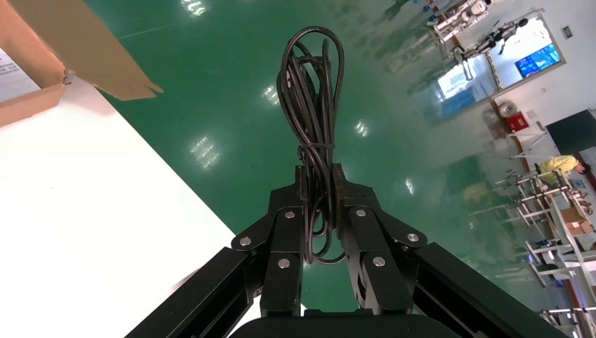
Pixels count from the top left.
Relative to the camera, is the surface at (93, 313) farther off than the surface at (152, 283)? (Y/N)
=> N
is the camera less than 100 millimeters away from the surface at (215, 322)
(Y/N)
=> Y
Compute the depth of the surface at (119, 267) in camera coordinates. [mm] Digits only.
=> 352
